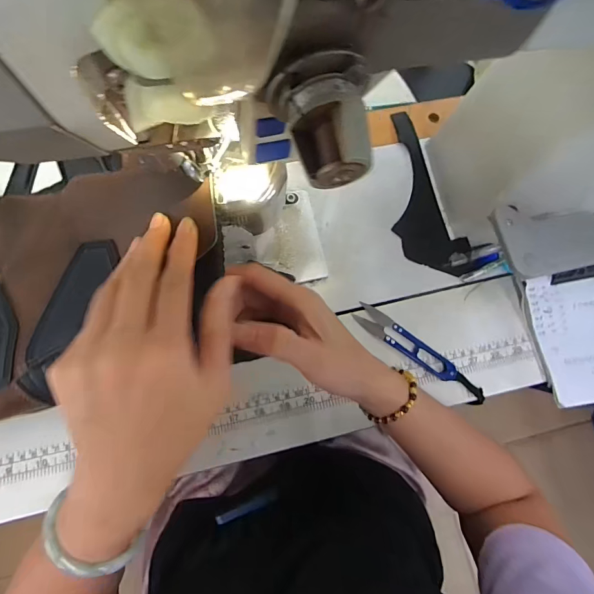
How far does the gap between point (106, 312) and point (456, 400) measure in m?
0.35

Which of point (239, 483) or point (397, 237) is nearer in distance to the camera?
point (397, 237)

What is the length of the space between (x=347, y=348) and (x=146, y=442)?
0.403ft

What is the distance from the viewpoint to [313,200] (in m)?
0.43

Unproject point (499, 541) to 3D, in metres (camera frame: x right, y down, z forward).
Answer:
(0.147, 0.177, 0.285)

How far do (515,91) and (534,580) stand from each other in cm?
36.6

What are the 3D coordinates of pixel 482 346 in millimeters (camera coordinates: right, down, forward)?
(201, 53, 421)

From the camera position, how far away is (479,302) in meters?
0.44

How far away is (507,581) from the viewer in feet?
0.85

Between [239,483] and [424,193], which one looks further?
[239,483]

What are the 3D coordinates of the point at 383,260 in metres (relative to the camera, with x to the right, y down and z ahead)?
(0.098, -0.041, 0.435)

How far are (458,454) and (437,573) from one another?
12.12 inches

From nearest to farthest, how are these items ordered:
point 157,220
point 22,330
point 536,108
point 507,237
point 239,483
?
point 157,220 → point 22,330 → point 536,108 → point 507,237 → point 239,483

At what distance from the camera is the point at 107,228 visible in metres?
0.25

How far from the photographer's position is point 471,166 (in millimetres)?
415

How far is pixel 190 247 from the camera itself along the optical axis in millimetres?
213

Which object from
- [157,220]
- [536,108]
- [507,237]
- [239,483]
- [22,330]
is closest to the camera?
[157,220]

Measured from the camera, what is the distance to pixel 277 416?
1.250ft

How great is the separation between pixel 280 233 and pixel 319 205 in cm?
5.8

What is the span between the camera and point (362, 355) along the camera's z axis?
25.0 cm

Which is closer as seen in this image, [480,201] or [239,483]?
[480,201]

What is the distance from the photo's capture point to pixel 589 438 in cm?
145.2
